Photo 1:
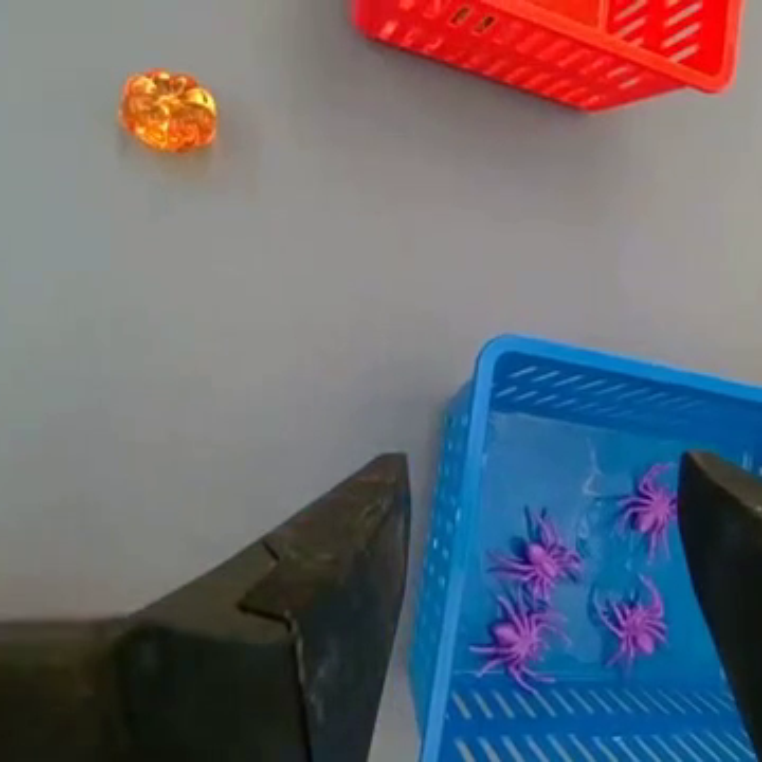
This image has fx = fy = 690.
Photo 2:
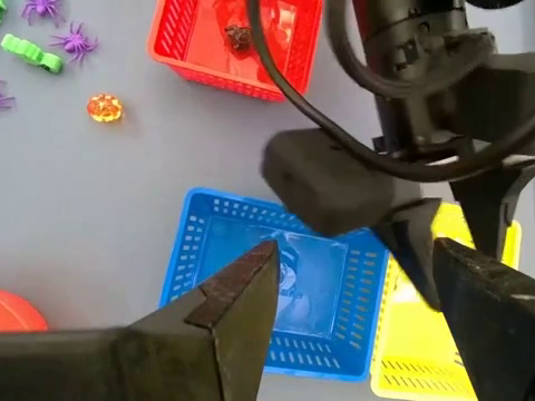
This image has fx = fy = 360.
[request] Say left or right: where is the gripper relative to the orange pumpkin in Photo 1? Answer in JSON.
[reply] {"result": "right"}
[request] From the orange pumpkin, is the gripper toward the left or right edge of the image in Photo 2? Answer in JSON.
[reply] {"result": "right"}
